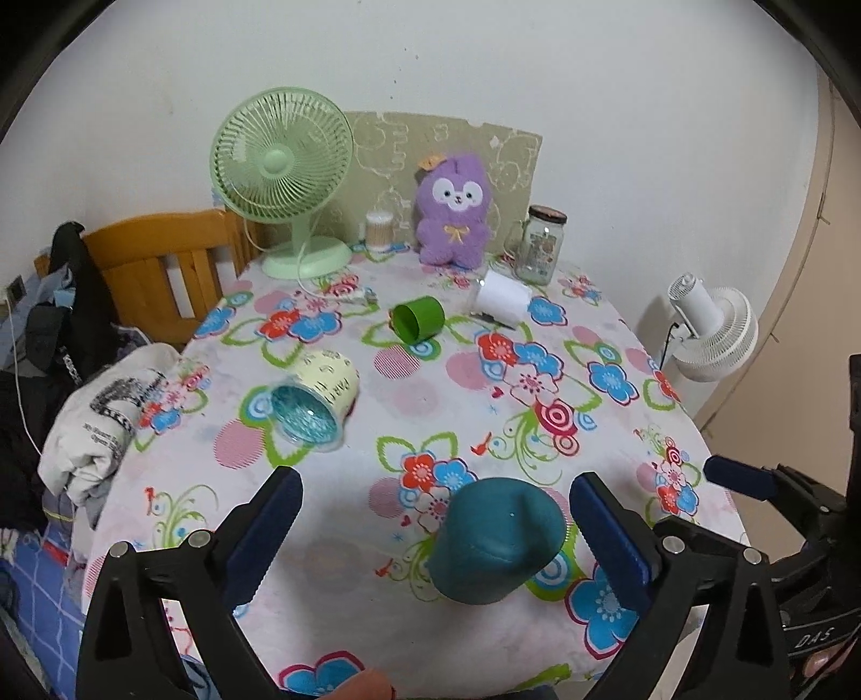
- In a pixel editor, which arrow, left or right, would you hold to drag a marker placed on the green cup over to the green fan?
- Left
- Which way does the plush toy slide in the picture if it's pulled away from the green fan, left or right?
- Right
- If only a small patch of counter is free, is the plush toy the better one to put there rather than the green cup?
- No
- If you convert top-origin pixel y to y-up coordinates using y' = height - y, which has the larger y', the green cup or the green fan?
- The green fan
